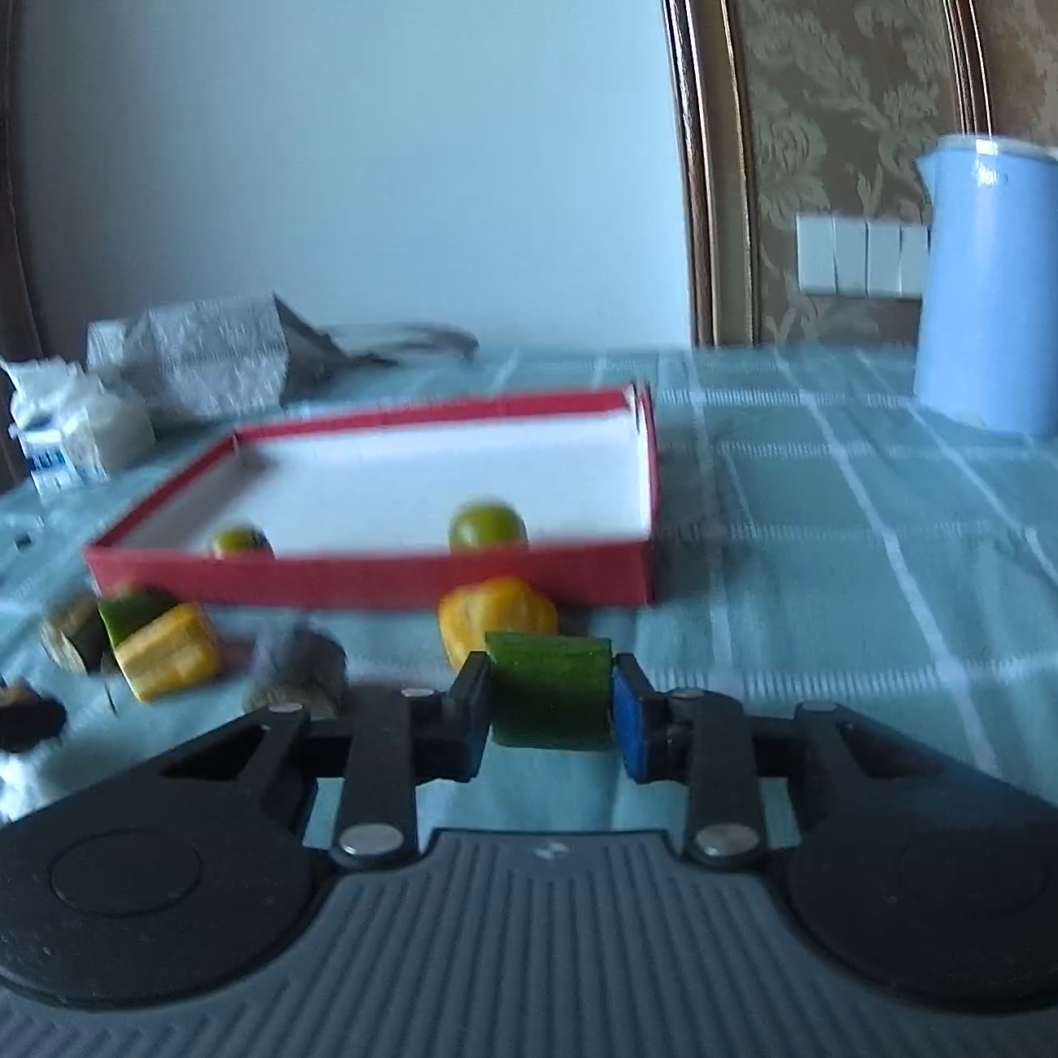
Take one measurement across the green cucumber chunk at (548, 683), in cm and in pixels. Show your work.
True size ~ 2.5 cm
Edges: (548, 748), (549, 634)
Size in the image = sqrt((549 - 548)**2 + (748 - 634)**2) = 114 px
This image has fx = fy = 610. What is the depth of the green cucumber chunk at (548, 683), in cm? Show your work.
Depth = focal length * true size / size in the image = 610 * 2.5 / 114 = 13.4 cm
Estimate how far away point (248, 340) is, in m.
0.536
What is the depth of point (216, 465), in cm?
40.2
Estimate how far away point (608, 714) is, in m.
0.121
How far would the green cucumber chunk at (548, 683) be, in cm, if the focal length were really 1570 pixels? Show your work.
Depth = focal length * true size / size in the image = 1570 * 2.5 / 114 = 34.4 cm
